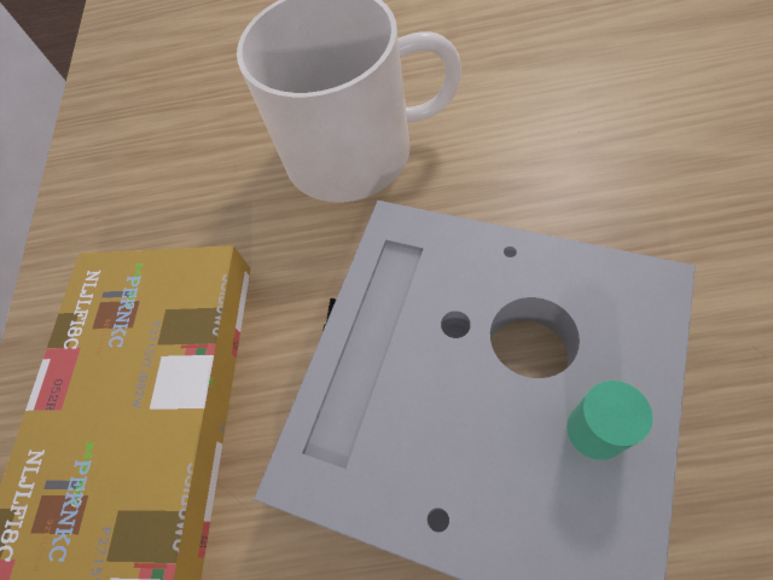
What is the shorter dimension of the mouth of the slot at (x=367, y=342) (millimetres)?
22
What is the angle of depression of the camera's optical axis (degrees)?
62
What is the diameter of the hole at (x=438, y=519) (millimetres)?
10
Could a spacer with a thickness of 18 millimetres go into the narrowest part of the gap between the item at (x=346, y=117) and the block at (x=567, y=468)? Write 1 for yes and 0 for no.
1
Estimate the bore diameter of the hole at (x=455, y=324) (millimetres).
15
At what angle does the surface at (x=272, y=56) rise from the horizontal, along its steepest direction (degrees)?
90
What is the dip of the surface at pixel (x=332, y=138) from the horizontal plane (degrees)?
90
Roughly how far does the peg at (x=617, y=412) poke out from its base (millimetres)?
34
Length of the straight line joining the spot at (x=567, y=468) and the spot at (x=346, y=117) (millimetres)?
207
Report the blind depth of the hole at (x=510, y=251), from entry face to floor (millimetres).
5
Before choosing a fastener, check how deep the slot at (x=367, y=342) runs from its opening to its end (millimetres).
4
